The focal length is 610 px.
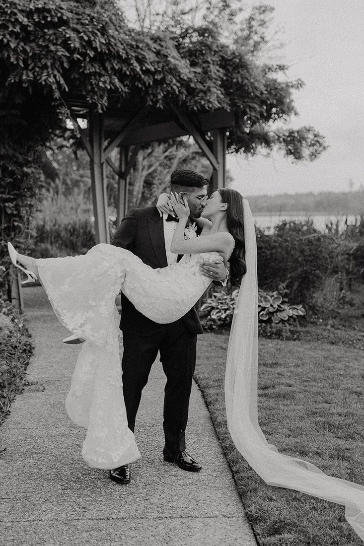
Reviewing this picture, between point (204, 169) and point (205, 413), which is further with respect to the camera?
point (204, 169)

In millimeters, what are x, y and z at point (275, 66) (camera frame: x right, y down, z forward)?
(1658, -3676, 10816)

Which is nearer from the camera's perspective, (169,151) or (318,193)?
(318,193)

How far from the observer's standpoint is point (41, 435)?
447 centimetres

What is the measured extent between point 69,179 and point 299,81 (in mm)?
20155

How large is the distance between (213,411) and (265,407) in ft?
1.72

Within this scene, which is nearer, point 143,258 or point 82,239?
point 143,258

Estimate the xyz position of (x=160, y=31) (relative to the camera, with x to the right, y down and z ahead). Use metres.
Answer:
(-0.33, -3.65, 9.13)

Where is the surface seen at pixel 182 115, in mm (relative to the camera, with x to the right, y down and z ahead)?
(8, -2794, 10753)

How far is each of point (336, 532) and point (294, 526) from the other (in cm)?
20

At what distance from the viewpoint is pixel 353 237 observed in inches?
445

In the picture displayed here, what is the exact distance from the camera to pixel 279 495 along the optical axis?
344cm

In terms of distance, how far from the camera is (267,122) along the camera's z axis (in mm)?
11315

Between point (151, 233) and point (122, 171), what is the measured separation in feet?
32.7

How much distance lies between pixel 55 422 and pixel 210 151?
7494 millimetres

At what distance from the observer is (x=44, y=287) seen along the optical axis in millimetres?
3735

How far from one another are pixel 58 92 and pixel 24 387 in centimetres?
413

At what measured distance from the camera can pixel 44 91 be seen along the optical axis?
7.99 m

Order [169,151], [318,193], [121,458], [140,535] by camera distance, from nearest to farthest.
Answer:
[140,535] < [121,458] < [318,193] < [169,151]

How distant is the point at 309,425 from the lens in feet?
15.9

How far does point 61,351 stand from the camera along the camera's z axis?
733cm

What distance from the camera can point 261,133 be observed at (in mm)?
12972

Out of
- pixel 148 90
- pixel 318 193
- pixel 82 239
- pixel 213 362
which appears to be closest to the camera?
pixel 213 362
